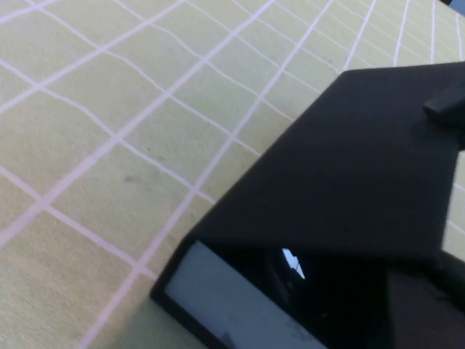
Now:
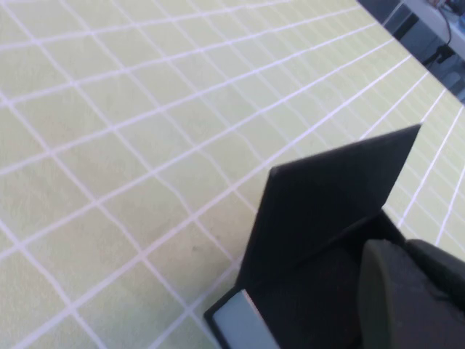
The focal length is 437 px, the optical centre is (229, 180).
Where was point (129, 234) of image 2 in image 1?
[15, 176]
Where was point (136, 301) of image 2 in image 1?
[45, 272]
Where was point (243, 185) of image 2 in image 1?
[182, 89]
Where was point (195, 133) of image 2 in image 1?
[96, 31]
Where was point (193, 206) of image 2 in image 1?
[114, 123]
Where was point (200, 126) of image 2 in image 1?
[101, 22]
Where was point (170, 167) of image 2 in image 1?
[66, 77]
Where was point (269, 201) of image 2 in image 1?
moved
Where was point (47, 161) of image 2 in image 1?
out of view
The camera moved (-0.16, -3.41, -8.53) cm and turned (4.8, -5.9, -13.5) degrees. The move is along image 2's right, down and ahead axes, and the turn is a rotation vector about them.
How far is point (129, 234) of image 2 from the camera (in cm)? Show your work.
In image 1: (15, 176)
Lens distortion: small
Without the rotation = (15, 176) rotated by (-4.8, 5.9, 13.5) degrees = (71, 169)
Disparity in y = 169 − 234 = -65 px
Pixels from centre = 169 − 180 = -11 px
Depth = (focal length × move down − pixels from centre × move ahead) / disparity = (437 × (-3.41) − (-11) × (-8.53)) / (-65) = (-1490.17 − 93.83) / (-65) = -1584 / (-65) = 24.4 cm
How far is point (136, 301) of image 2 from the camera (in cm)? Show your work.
In image 1: (45, 272)
Lens distortion: small
Without the rotation = (45, 272) rotated by (-4.8, 5.9, 13.5) degrees = (73, 267)
Disparity in x = 73 − 136 = -63 px
Pixels from centre = 73 − 229 = -156 px
Depth = (focal length × move right − pixels from centre × move ahead) / disparity = (437 × (-0.16) − (-156) × (-8.53)) / (-63) = (-69.92 − 1330.68) / (-63) = -1400.6 / (-63) = 22.2 cm
